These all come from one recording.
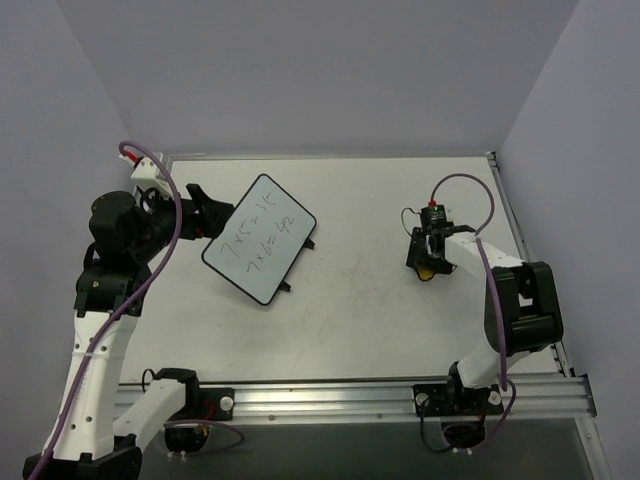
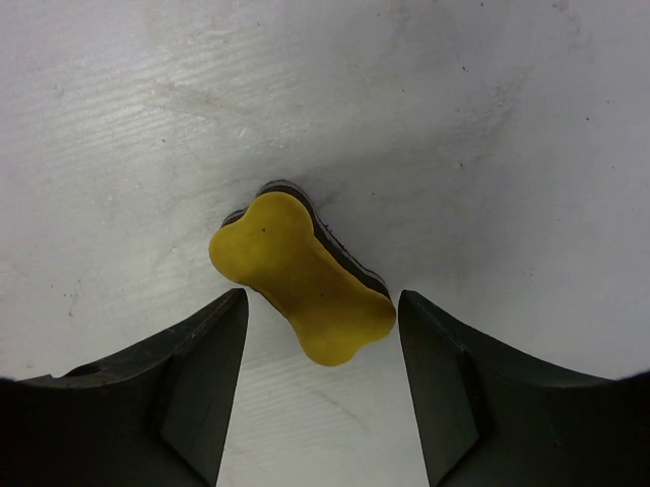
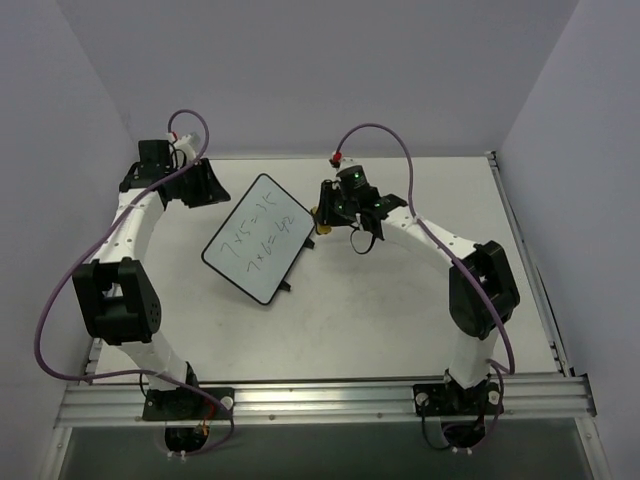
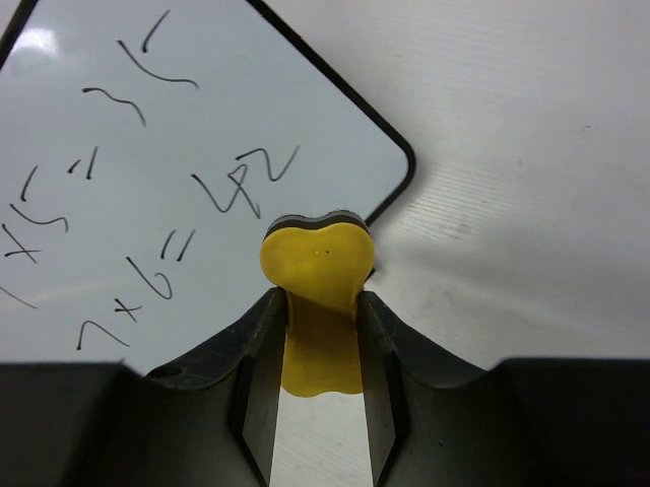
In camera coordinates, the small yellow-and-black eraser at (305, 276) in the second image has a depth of 0.14 m.
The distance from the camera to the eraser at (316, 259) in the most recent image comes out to 0.13 m.
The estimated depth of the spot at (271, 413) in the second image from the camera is 0.19 m.
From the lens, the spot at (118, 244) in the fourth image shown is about 0.24 m away.
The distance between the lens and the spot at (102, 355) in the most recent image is 0.27 m.
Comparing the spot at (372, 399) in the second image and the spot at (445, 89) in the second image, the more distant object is the spot at (372, 399) in the second image.
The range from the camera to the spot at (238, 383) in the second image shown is 0.18 m.
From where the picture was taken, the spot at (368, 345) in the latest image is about 0.09 m away.
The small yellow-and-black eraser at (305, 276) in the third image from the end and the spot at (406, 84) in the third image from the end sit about 0.07 m from each other.
